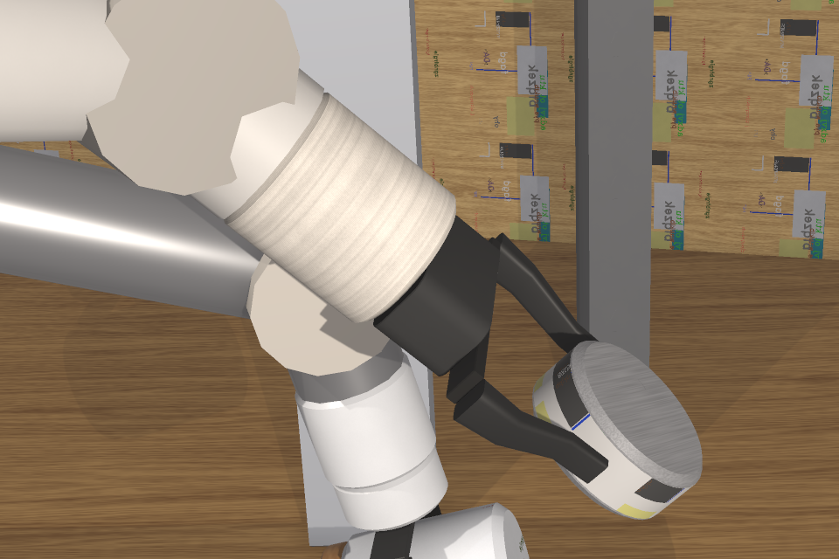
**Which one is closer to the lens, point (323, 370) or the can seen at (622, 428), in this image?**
the can seen at (622, 428)

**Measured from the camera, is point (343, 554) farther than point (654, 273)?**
no

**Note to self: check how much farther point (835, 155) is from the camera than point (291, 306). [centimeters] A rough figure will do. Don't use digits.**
two hundred forty-eight centimetres

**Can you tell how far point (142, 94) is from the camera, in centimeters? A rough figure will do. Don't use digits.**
sixty-seven centimetres

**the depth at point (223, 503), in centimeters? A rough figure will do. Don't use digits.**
two hundred seventy-five centimetres

